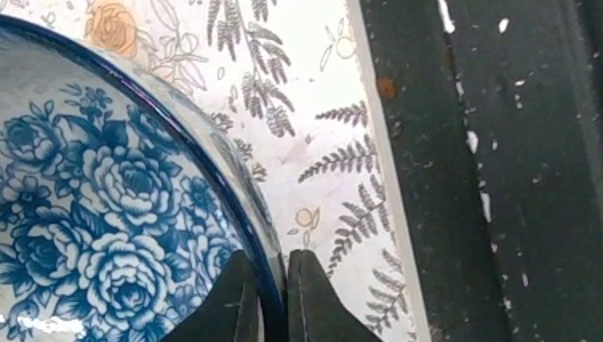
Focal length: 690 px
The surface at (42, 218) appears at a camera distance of 6.9 in.
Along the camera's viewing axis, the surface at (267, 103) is 11.4 in out.
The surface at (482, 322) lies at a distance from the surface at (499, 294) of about 0.5 in.
